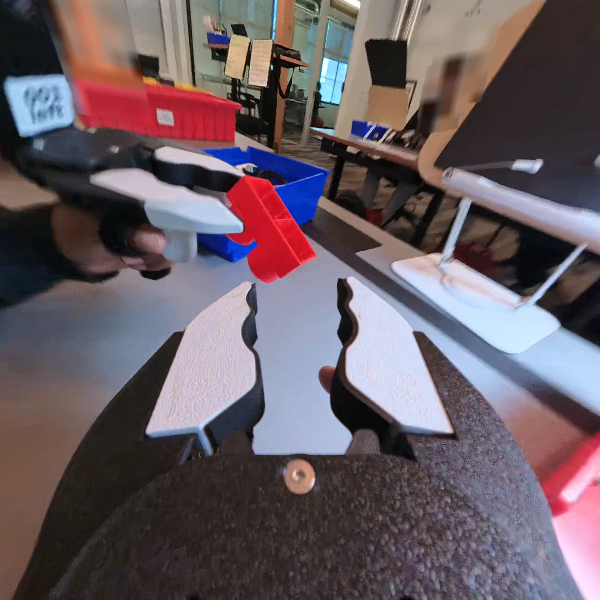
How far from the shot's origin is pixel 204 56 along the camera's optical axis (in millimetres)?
4358

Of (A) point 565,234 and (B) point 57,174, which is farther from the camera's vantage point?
(A) point 565,234

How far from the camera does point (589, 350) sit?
0.35 m

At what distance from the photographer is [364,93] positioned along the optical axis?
446.4 cm

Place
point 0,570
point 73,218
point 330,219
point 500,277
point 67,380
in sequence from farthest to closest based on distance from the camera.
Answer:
1. point 500,277
2. point 330,219
3. point 67,380
4. point 73,218
5. point 0,570

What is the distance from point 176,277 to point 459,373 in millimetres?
343

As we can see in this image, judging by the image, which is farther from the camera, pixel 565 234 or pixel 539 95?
pixel 539 95

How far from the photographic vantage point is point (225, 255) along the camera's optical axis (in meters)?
0.38

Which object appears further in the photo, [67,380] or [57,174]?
[67,380]

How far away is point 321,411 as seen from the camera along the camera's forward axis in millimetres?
225

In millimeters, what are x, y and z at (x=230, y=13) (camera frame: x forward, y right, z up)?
(4551, -1263, 5172)

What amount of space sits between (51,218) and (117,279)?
13.6 centimetres

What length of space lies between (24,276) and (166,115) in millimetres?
690

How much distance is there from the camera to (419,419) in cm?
6.3

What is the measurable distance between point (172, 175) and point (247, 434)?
0.20 meters

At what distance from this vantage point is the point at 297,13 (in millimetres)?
4499

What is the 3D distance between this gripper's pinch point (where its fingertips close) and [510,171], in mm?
345

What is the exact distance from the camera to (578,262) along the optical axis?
8.247 feet

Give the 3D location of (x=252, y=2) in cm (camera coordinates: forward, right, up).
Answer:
(457.5, -87.2, 540.4)

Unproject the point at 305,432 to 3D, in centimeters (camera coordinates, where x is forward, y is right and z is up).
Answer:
(21.0, 0.4, -11.0)

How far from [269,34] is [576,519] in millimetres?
7050

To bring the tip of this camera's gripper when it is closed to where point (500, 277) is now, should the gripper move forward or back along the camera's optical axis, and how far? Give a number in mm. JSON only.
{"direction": "forward", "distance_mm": 1720}

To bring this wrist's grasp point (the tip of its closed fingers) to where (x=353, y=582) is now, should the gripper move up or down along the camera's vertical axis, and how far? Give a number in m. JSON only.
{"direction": "down", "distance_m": 0.051}

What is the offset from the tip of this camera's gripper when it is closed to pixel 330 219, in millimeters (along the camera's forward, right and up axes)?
(445, 72, 180)

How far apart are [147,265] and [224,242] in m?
0.14

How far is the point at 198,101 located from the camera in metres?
0.70

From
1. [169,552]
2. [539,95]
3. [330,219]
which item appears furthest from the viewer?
[330,219]
